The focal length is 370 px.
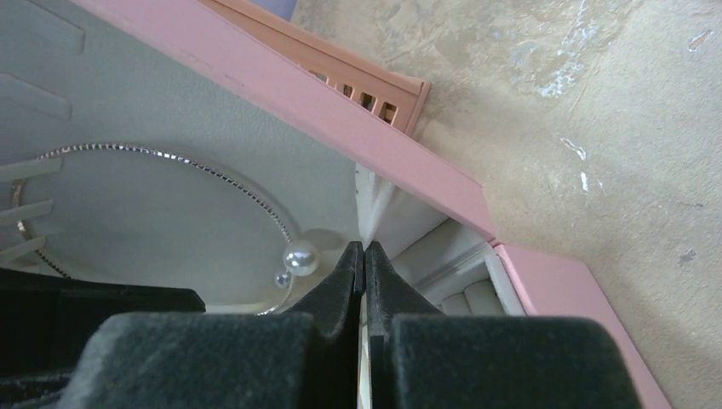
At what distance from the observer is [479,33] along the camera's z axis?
24.6cm

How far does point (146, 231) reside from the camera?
0.158 meters

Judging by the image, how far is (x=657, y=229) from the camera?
0.161 metres

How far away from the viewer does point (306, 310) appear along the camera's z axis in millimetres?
79

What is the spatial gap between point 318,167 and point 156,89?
57mm

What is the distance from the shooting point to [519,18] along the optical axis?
224mm

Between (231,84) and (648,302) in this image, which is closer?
(231,84)

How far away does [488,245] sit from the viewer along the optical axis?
0.137 metres

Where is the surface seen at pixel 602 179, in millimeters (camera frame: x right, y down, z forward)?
(115, -15, 180)

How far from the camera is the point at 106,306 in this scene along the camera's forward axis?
0.141m

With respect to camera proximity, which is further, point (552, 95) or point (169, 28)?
point (552, 95)

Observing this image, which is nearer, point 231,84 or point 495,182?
point 231,84

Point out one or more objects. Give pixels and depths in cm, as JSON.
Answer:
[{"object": "raised lid", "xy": [298, 105], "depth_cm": 10.6}]

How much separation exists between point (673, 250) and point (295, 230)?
0.163 m

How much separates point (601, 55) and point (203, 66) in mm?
191

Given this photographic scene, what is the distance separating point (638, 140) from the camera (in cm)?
17.0

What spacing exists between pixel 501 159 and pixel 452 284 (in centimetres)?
10.4

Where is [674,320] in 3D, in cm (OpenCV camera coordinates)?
(12.9, 4.6, 15.3)
